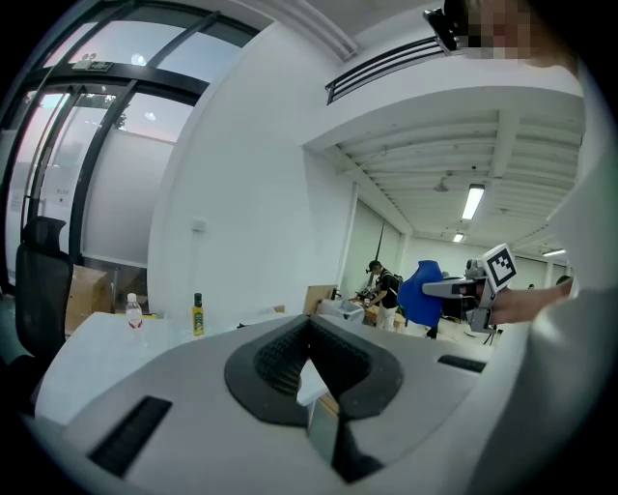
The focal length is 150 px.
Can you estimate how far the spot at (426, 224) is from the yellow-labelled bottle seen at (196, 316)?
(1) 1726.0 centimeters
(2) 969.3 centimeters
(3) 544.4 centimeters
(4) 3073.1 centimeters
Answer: 3
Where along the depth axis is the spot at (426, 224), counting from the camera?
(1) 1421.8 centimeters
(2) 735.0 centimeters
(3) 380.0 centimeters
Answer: 3
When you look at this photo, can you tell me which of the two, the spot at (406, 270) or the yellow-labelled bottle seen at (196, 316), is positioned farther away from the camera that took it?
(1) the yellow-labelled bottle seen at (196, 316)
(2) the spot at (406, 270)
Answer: 2
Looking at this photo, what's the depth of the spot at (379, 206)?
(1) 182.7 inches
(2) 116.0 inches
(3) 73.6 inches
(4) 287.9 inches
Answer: 2
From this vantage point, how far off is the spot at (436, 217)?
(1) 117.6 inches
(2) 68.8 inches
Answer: 1
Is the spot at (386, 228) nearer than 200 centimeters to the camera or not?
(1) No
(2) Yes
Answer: 1
